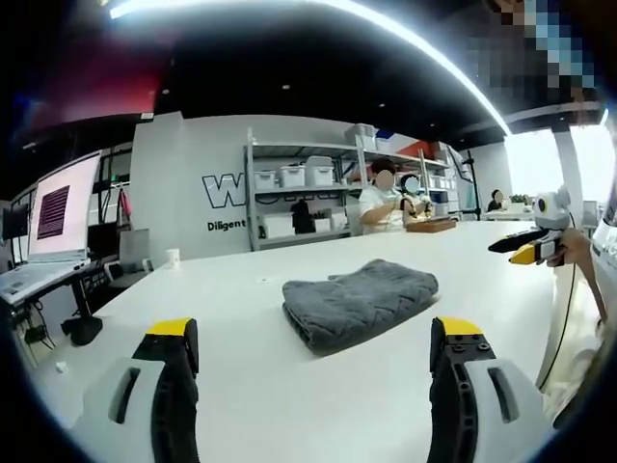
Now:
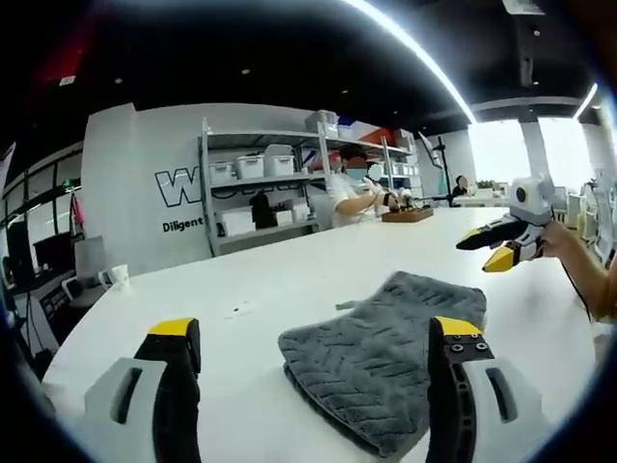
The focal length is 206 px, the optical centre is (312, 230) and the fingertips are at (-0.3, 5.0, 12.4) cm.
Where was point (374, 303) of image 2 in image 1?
[353, 276]
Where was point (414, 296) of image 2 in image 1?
[382, 274]
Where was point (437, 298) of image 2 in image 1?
[396, 276]
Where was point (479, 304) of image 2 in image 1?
[425, 283]
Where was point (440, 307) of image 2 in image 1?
[396, 282]
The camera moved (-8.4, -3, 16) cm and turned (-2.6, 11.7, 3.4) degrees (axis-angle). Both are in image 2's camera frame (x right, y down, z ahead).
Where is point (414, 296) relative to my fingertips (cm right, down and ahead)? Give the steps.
In image 1: (382, 274)
Lens distortion: too large to triangulate
Estimated depth: about 25.6 cm
Right of the camera: about 14.3 cm
Down from the camera: about 9.3 cm
From the fingertips = (right, down, depth) - fingertips = (14.3, 9.3, 25.6) - (-0.3, 5.0, 12.4) = (14.6, 4.3, 13.2) cm
If I closed now, would that point be between the fingertips? no
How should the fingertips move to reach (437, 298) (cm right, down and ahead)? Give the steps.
In image 1: (396, 276)
Lens distortion: too large to triangulate
Estimated depth: about 23.4 cm
Right of the camera: about 17.0 cm
Down from the camera: about 9.3 cm
From the fingertips = (right, down, depth) - fingertips = (17.0, 9.3, 23.4) - (-0.3, 5.0, 12.4) = (17.3, 4.3, 11.0) cm
If I closed now, would that point be between the fingertips? no
